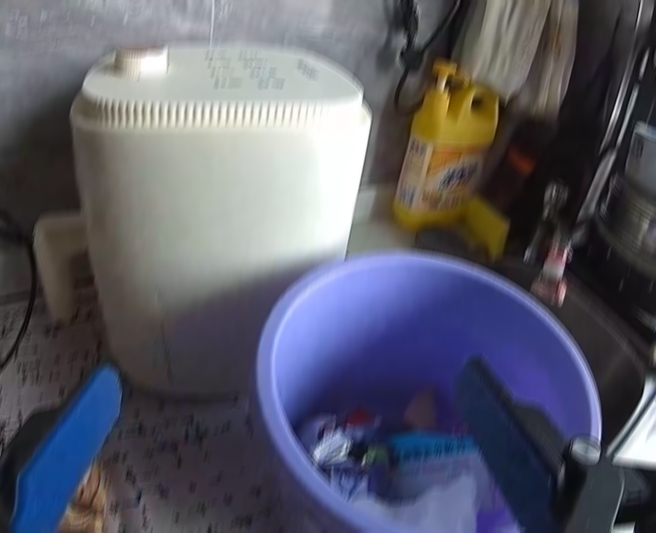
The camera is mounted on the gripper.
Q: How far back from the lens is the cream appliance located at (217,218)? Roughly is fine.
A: Roughly 0.24 m.
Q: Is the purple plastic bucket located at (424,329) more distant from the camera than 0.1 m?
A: Yes.
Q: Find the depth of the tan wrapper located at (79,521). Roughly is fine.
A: Roughly 0.21 m.
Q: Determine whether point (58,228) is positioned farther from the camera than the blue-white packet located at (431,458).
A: Yes.
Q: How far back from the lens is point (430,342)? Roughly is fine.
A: Roughly 0.30 m.
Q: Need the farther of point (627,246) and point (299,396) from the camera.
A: Point (627,246).
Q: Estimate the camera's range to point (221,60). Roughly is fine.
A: Roughly 0.29 m.
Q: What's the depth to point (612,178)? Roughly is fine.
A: Roughly 0.57 m.
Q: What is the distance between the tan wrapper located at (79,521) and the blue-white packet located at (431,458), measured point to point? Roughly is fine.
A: Roughly 0.24 m.
